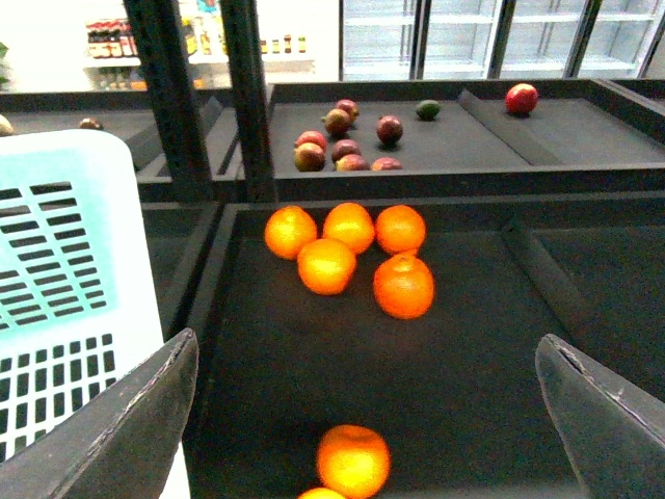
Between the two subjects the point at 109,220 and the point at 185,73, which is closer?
the point at 109,220

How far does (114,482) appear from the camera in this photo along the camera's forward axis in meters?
0.069

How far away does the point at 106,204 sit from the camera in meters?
0.312

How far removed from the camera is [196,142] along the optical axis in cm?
75.0

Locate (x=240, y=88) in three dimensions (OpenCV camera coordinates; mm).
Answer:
(-157, -281, 700)

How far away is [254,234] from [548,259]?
0.538 meters

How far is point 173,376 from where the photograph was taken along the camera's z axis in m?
0.086

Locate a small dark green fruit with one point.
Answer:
[426, 109]

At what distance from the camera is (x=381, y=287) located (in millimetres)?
625

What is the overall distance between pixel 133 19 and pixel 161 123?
0.546 ft

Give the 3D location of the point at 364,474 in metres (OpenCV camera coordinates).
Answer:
(0.030, 0.212, 0.397)

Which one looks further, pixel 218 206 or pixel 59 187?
pixel 218 206

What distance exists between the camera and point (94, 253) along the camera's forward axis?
343mm

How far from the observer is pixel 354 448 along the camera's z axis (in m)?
0.412

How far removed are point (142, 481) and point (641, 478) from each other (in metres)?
0.090

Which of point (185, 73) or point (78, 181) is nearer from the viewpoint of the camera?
point (78, 181)

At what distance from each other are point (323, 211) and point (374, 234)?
4.10 inches

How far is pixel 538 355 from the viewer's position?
0.335ft
